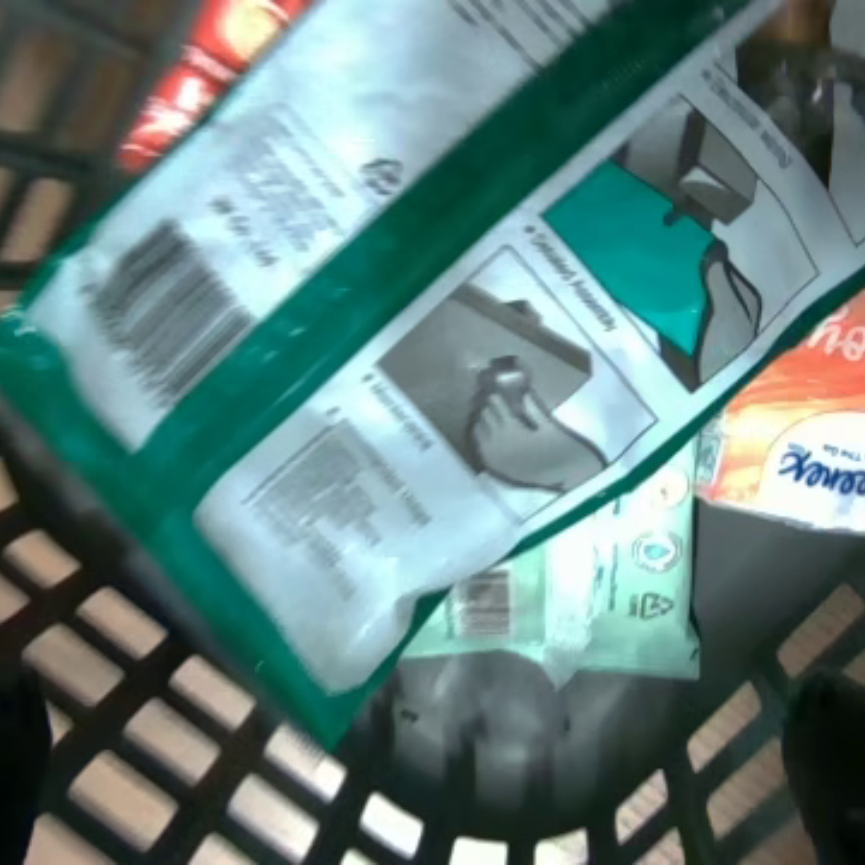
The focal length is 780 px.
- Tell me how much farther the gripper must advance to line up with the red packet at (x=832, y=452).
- Around 8.4 centimetres.
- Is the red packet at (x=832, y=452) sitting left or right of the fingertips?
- Right.
